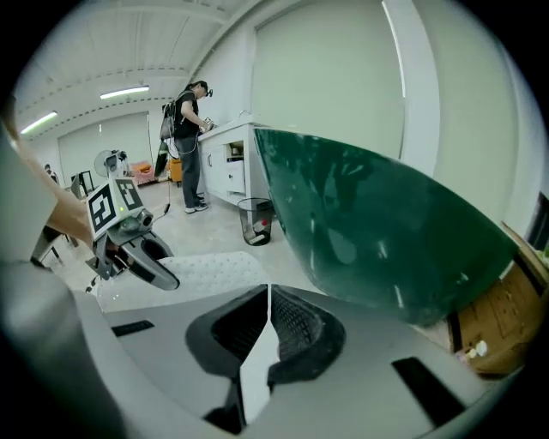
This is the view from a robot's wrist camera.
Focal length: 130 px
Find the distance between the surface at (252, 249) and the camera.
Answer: 80.6 cm
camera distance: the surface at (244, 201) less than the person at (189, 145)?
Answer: Yes
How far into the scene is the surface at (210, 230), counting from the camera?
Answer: 99.9 cm
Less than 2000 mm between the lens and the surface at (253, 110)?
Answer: Yes
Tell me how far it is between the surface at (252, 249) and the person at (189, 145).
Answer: 129.2 cm
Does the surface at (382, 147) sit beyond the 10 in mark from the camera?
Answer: Yes
